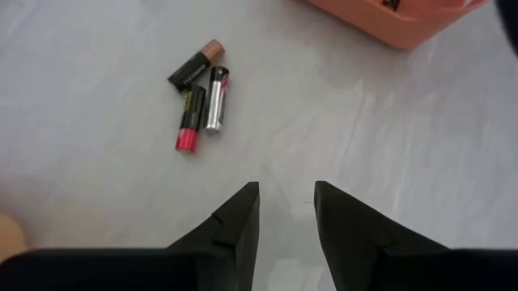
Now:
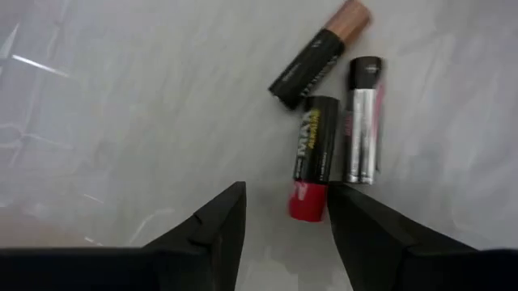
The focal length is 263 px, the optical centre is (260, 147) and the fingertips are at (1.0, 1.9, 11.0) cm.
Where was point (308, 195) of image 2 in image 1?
[184, 135]
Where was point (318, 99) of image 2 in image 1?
[193, 86]
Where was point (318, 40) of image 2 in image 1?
[195, 56]
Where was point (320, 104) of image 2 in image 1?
[194, 89]
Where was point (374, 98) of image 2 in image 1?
[220, 85]
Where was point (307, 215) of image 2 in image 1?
[184, 145]
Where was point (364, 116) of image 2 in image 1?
[215, 94]
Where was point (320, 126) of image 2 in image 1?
[192, 98]
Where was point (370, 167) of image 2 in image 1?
[217, 120]
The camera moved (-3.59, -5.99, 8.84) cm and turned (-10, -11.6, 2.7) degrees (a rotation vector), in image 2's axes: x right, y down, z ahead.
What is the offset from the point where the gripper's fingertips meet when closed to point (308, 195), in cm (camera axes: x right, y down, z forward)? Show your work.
In image 1: (184, 135)
Lens distortion: small
Without the rotation = (184, 135) rotated by (10, 11.6, -2.7) degrees = (237, 92)
Disparity in y = 92 − 195 = -103 px
Pixels from centre = 92 − 147 = -55 px
Depth = (focal length × move down − pixels from centre × move ahead) / disparity = (263 × (-5.99) − (-55) × 8.84) / (-103) = (-1575.37 − (-486.2)) / (-103) = -1089.17 / (-103) = 10.6 cm
Right of the camera = (x − centre x) × depth / focal length = (308 − 260) × 10.6 / 263 = 1.9 cm
Down from the camera = (y − centre y) × depth / focal length = (195 − 147) × 10.6 / 263 = 1.9 cm
Offset = (right, down, depth) − fingertips = (1.9, 1.9, 10.6) − (1.0, 1.9, 11.0) = (0.9, 0.0, -0.4) cm
Between the fingers? yes
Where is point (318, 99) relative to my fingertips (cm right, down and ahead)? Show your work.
In image 1: (193, 86)
Lens distortion: small
Without the rotation = (193, 86) rotated by (10, 11.6, -2.7) degrees = (242, 40)
Disparity in x = 242 − 318 = -76 px
Pixels from centre = 242 − 260 = -18 px
Depth = (focal length × move right − pixels from centre × move ahead) / disparity = (263 × (-3.59) − (-18) × 8.84) / (-76) = (-944.17 − (-159.12)) / (-76) = -785.05 / (-76) = 10.3 cm
Right of the camera = (x − centre x) × depth / focal length = (318 − 260) × 10.3 / 263 = 2.3 cm
Down from the camera = (y − centre y) × depth / focal length = (99 − 147) × 10.3 / 263 = -1.9 cm
Offset = (right, down, depth) − fingertips = (2.3, -1.9, 10.3) − (1.0, 1.9, 11.0) = (1.3, -3.8, -0.7) cm
Between the fingers? no
